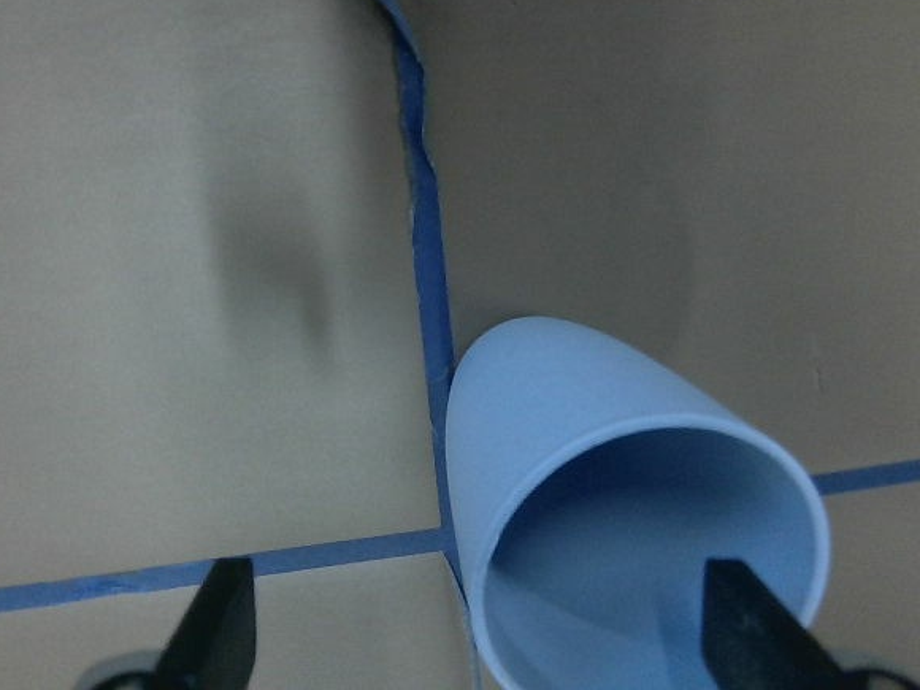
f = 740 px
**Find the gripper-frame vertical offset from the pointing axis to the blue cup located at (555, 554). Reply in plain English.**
The TCP, moving up or down in the gripper's frame to center on the blue cup located at (555, 554), needs to go 0.9 inches down.

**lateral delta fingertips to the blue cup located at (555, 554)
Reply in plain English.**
From here, 1.2 inches right.

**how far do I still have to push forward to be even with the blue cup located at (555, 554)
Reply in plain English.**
The blue cup located at (555, 554) is 2.4 inches ahead.

